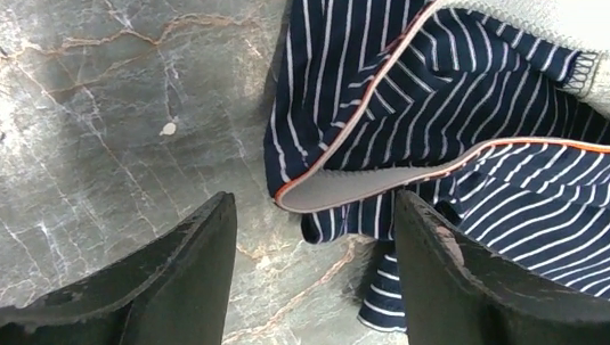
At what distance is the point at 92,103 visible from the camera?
0.457 ft

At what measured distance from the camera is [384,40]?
157mm

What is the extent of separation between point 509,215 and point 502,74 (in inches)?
2.03

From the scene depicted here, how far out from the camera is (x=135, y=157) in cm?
14.8

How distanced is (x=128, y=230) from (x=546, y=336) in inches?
5.21

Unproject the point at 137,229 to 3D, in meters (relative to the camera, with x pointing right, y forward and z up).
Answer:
(-0.052, 0.155, -0.017)

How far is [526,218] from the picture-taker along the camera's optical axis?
0.581 feet

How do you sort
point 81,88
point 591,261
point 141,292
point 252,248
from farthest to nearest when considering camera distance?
point 591,261 → point 252,248 → point 81,88 → point 141,292

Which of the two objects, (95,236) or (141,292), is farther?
(95,236)

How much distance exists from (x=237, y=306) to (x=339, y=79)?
8.7cm

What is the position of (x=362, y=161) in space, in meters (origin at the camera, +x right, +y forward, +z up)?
(0.018, 0.154, 0.004)

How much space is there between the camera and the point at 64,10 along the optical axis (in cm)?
13.0

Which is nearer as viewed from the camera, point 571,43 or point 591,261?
point 571,43

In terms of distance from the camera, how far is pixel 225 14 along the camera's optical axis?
145mm

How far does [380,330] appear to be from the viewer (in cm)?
18.9

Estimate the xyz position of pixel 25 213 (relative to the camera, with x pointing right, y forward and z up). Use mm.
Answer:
(-79, 142, -11)

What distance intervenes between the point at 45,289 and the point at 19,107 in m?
0.055

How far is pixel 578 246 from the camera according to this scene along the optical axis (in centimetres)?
19.0

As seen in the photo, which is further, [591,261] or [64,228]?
[591,261]

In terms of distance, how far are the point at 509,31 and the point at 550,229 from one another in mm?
79

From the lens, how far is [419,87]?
0.155 meters

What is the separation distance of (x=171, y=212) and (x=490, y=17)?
0.117 metres

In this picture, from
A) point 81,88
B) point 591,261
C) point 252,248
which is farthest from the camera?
point 591,261
